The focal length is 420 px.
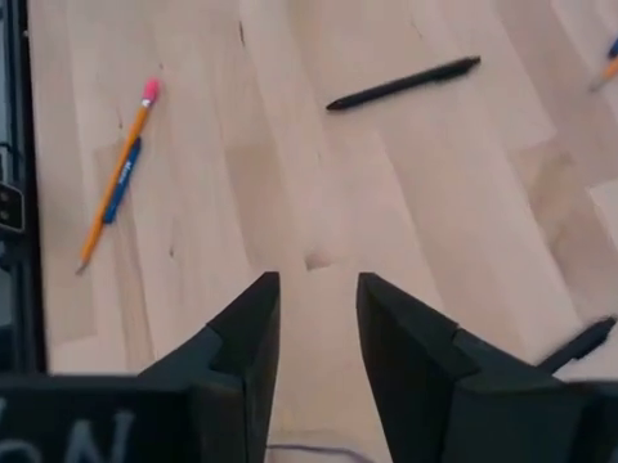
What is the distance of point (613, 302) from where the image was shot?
0.328 meters

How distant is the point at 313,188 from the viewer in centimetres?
37.1

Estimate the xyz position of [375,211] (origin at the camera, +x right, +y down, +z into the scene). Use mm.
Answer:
(56, -17, 361)

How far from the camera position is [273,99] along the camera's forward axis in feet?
1.307

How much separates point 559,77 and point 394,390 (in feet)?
1.315

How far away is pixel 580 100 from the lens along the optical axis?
377mm

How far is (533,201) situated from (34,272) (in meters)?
0.441

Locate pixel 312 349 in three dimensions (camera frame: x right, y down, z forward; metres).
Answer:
(0.002, 0.093, 0.332)

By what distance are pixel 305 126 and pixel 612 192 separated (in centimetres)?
25.9

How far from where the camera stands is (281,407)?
321mm

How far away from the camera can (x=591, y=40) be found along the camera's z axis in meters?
0.393

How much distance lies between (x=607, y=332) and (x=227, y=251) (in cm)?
29.8

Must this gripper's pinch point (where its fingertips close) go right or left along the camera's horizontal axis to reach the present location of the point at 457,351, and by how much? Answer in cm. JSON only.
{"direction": "right", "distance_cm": 2.1}

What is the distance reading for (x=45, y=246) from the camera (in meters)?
0.373

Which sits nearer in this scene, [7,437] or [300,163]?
[7,437]

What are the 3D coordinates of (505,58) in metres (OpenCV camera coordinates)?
(0.179, -0.159, 0.394)

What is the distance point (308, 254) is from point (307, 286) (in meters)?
0.027

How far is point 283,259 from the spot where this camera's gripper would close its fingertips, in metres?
0.245

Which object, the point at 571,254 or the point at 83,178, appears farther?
the point at 83,178

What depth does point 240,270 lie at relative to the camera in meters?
0.353

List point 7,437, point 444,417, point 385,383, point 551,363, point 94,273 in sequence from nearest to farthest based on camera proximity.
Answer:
point 7,437 → point 444,417 → point 385,383 → point 551,363 → point 94,273

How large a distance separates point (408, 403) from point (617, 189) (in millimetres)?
364

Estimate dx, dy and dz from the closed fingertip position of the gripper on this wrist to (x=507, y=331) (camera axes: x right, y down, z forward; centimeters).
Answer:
(14.7, 5.8, 21.8)

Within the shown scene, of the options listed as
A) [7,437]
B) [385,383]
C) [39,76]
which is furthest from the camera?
[39,76]

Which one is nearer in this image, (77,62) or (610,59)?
(610,59)

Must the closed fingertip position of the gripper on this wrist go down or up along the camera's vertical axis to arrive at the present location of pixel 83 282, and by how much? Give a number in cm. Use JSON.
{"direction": "down", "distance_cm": 2.7}

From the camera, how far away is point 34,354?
343 mm
